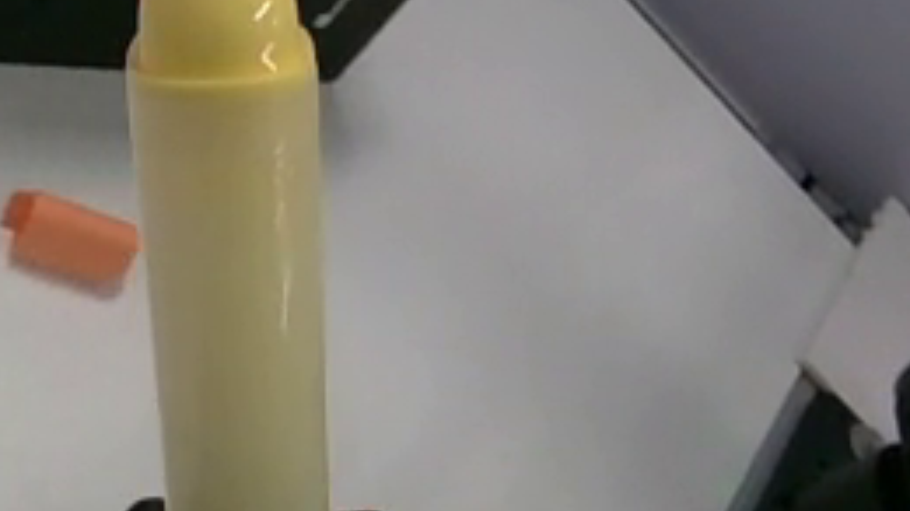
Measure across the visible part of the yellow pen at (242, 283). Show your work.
Real size ≈ 1.3 cm
Endpoints: (148, 287), (319, 280)
Apparent size = √((319 - 148)² + (287 - 280)²) = 171 px
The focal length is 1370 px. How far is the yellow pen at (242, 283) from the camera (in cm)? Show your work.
Distance from the camera = focal length · real size / apparent size = 1370 · 1.3 / 171 = 10.4 cm
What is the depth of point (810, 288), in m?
0.726
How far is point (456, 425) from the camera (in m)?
0.537
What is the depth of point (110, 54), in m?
0.515
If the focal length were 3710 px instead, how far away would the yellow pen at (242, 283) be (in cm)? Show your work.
Distance from the camera = focal length · real size / apparent size = 3710 · 1.3 / 171 = 28.2 cm
